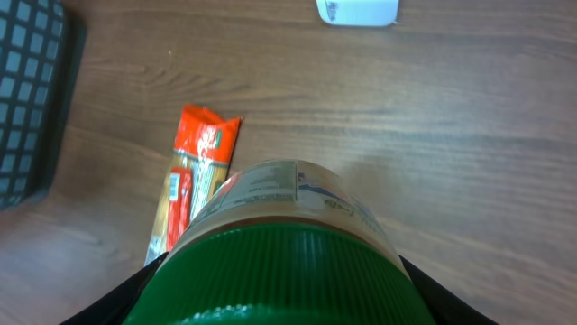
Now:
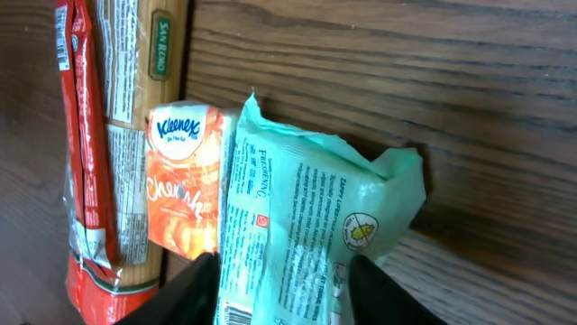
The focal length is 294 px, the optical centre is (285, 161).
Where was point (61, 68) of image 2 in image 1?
[171, 199]
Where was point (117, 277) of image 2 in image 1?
hidden
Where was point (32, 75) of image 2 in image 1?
[107, 178]
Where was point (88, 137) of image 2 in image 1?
[182, 228]
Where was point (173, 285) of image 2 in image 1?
on the gripper
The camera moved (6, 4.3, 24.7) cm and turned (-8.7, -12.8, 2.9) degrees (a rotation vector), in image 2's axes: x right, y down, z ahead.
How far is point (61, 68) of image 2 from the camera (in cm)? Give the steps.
In image 1: (171, 199)
Lens distortion: small
With the camera's turn undone = (171, 199) rotated by (8.7, 12.8, -2.9) degrees = (243, 157)
Disparity in x = 243 − 61 = 182 px
Pixels from centre = 243 − 285 = -42 px
Depth = (focal length × move right − pixels from centre × move ahead) / disparity = (294 × 6 − (-42) × 24.7) / 182 = (1764 − (-1037.4)) / 182 = 2801.4 / 182 = 15.4 cm
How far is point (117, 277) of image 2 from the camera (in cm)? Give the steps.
In image 1: hidden, so can't triangulate
Depth by eye ≈ 17.0 cm
